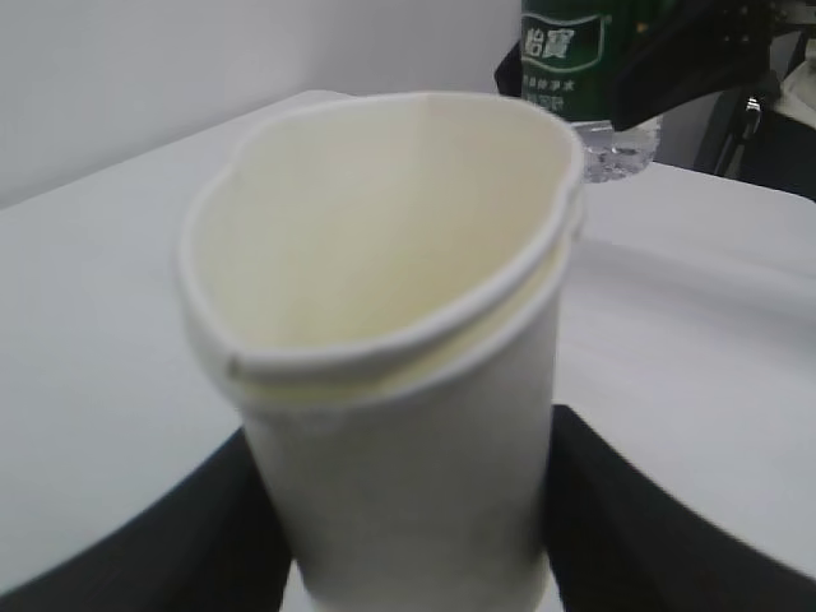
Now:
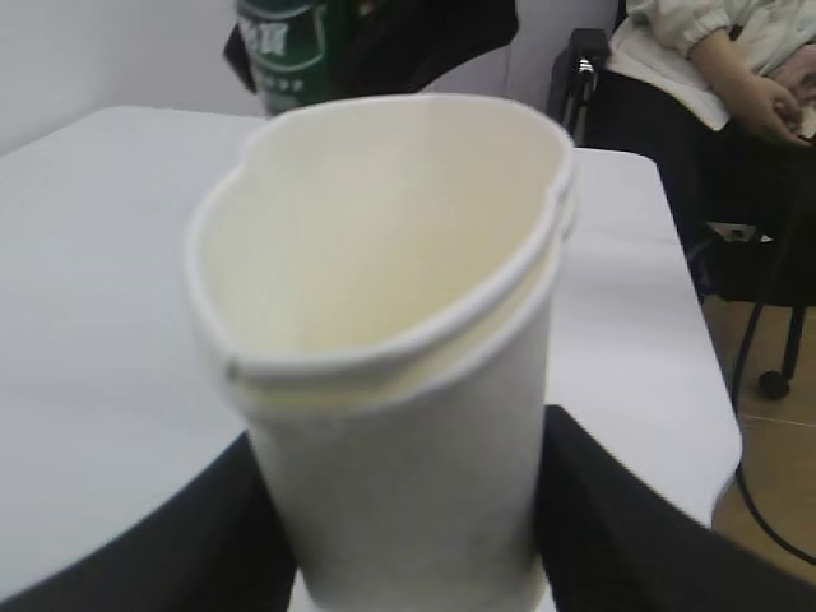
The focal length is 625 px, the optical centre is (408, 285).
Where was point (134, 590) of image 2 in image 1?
on the gripper
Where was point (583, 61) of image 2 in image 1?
[751, 100]
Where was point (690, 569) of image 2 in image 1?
on the gripper
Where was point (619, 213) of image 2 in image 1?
[782, 249]
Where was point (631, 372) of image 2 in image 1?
[783, 390]
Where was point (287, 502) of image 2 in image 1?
on the gripper
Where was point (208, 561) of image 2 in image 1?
on the gripper
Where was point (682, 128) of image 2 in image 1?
out of view
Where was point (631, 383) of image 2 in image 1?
[782, 399]
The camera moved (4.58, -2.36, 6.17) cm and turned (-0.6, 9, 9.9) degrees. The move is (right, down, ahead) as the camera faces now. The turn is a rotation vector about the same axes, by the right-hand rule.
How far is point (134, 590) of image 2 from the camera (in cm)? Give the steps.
In image 1: it moves with the camera, so can't triangulate
Depth ≈ 6.5 cm
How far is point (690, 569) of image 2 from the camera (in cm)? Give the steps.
In image 1: it moves with the camera, so can't triangulate
Depth ≈ 6.7 cm
